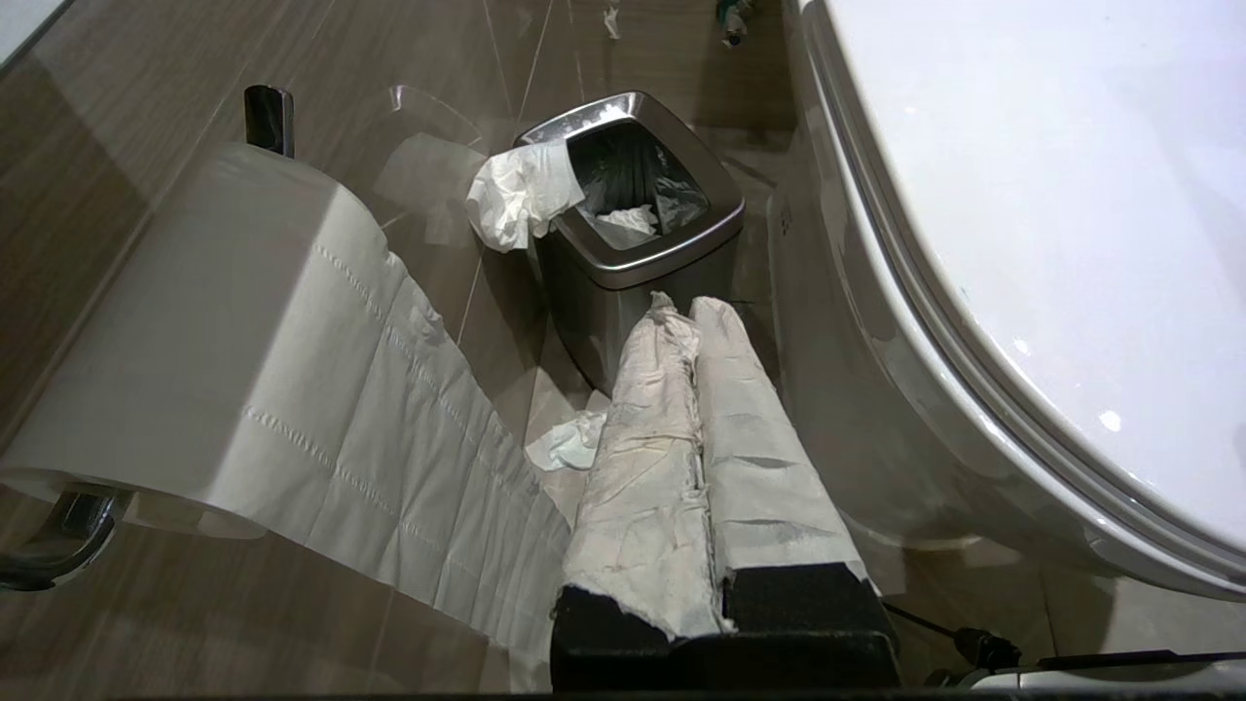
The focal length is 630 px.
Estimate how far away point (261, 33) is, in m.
0.276
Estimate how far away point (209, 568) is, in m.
0.274
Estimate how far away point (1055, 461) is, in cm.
32.1
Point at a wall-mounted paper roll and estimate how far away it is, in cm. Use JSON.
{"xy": [266, 395], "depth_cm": 16.3}
